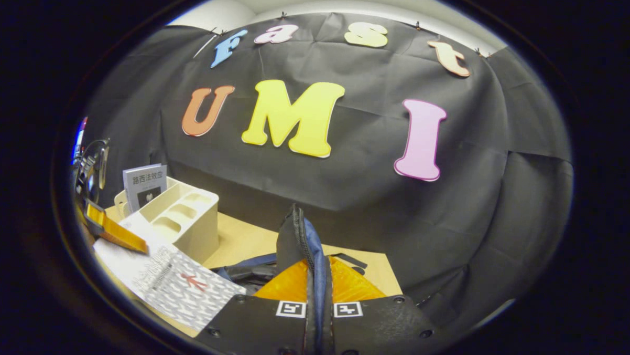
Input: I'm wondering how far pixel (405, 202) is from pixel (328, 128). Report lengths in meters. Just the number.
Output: 0.375
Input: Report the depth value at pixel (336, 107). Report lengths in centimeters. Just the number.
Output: 53.1
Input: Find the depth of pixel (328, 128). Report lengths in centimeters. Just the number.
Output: 54.2
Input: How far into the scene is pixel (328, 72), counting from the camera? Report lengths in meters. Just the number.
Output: 0.530
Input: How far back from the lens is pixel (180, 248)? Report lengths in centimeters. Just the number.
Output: 24.2
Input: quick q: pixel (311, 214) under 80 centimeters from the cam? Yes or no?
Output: yes
